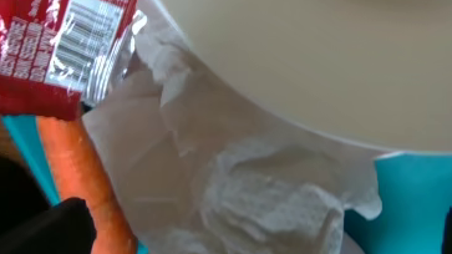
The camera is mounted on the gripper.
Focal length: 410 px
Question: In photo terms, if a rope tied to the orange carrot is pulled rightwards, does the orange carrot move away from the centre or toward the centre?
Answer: toward the centre

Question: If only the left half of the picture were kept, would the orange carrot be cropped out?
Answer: no

